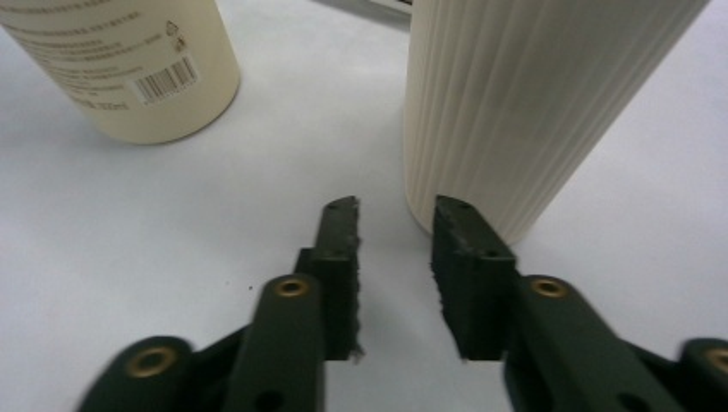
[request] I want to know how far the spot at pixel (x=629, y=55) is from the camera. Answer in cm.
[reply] Roughly 7.5 centimetres from the viewpoint.
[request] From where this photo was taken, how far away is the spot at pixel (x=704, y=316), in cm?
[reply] Approximately 13.3 centimetres.
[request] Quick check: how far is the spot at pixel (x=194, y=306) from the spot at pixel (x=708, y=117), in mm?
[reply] Straight line: 249 millimetres.
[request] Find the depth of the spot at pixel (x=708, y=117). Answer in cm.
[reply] Somewhere near 18.0 centimetres.
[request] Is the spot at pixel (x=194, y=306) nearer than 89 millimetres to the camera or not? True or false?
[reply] false
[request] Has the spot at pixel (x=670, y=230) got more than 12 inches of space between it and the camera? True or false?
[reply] false
